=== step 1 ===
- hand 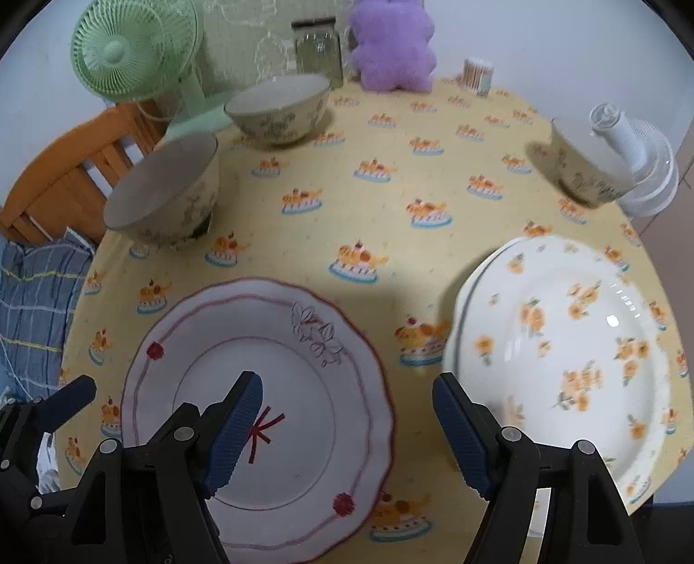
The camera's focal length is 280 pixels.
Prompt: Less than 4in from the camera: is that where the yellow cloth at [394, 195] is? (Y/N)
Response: N

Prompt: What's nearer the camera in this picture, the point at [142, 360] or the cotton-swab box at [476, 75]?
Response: the point at [142, 360]

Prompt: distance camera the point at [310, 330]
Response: about 6.4in

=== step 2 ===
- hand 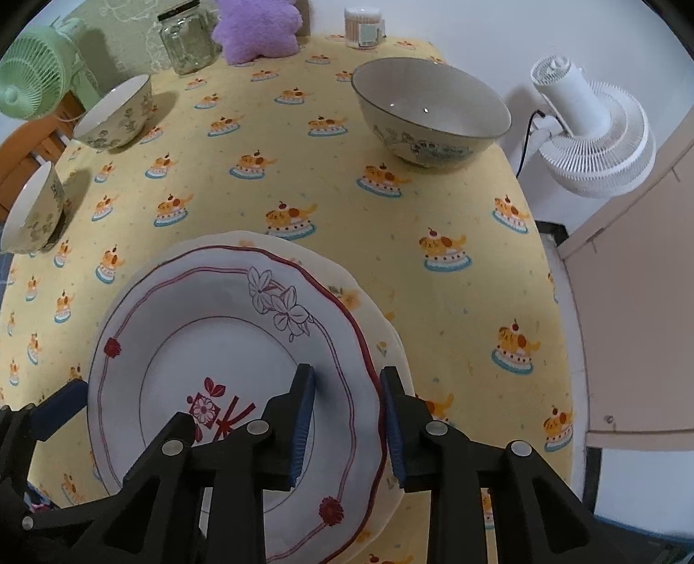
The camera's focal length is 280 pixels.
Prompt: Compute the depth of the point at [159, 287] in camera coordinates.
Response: about 5.4in

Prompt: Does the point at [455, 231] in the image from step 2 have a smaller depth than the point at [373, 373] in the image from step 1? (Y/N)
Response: N

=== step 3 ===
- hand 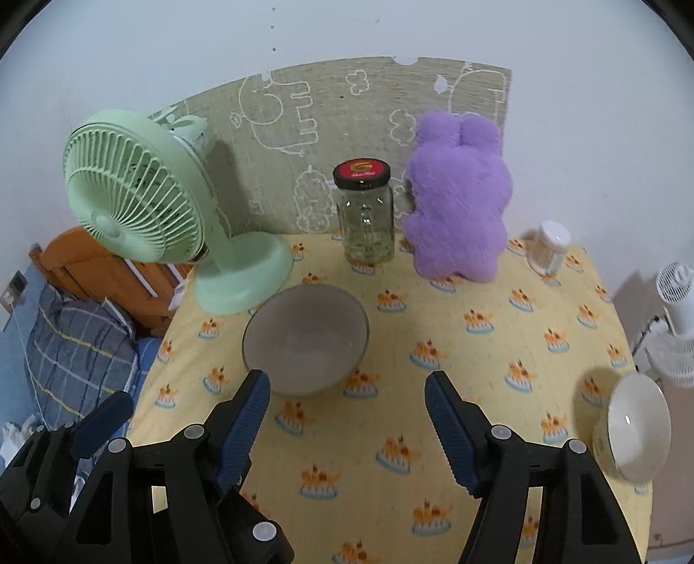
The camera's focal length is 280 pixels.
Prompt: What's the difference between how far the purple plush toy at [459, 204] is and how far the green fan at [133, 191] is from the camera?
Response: about 4.8in

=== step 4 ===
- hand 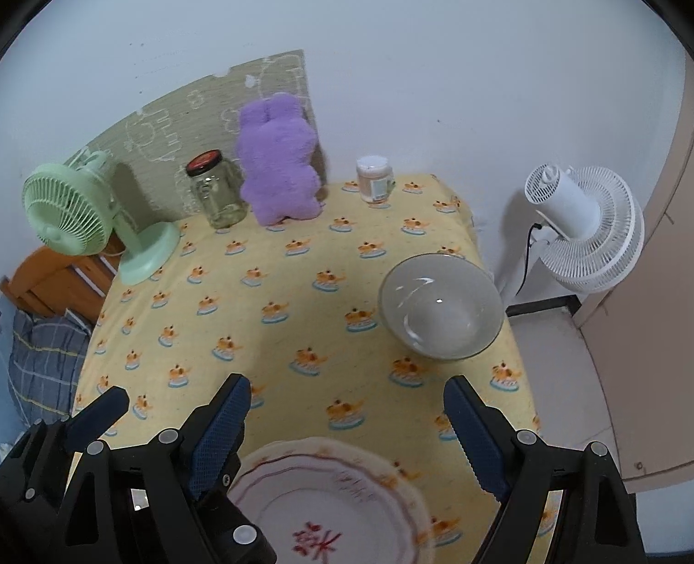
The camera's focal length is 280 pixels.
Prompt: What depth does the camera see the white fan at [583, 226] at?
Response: about 15.8in

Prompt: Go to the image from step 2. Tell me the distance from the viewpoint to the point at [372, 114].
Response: about 6.7in

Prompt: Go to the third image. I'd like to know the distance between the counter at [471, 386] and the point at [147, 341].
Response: about 36.1in

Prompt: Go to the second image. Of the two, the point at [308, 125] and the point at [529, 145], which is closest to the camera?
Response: the point at [308, 125]

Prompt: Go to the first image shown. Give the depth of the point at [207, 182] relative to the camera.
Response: about 7.7in

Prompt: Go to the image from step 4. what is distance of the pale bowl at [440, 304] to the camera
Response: about 12.2in

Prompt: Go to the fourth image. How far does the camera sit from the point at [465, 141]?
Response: about 19.3in

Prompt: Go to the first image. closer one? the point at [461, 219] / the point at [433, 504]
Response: the point at [433, 504]

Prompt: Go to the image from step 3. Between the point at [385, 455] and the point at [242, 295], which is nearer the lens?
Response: the point at [385, 455]

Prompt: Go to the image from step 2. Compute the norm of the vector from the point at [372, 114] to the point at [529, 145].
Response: about 18.2in

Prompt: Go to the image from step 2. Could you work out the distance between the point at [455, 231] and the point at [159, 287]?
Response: about 8.1in

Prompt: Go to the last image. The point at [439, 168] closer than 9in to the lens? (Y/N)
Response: N

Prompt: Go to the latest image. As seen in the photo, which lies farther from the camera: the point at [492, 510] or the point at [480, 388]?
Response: the point at [480, 388]

